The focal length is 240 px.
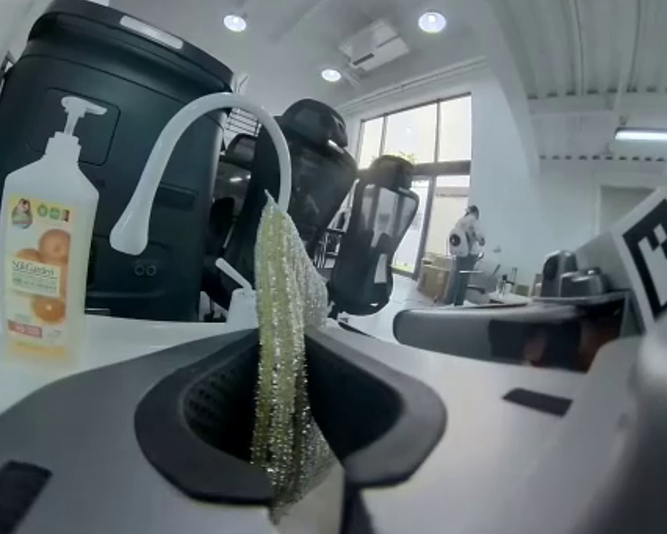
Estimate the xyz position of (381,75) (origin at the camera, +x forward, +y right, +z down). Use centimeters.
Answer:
(464.8, 139.4, -454.6)

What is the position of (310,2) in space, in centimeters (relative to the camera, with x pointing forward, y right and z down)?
(281.0, -14.6, -504.1)

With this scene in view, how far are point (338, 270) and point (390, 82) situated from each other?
5578 millimetres

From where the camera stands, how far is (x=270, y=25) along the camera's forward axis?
11.026 feet

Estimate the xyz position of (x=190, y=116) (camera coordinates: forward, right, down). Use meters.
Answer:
(0.145, -0.117, -0.123)

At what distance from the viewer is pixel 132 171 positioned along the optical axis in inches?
12.41

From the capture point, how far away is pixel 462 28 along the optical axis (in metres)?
3.019

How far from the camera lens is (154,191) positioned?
0.142 meters

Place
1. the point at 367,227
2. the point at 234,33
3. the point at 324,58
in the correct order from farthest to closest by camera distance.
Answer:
the point at 324,58
the point at 234,33
the point at 367,227

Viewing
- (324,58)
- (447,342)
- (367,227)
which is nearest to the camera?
(447,342)

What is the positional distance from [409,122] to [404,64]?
4.521ft

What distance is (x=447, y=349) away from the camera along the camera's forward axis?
0.432ft

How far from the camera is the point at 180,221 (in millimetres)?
436

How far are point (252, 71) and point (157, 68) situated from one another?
5.589 m

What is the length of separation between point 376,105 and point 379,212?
5.778 metres

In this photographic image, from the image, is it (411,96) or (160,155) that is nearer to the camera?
(160,155)

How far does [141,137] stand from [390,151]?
6169 millimetres

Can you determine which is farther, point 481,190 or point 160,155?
point 481,190

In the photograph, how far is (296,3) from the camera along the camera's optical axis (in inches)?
111.65

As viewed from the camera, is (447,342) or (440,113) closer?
(447,342)

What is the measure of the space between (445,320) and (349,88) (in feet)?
23.348

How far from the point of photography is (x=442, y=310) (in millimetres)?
138

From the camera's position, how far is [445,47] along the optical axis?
346.0 cm
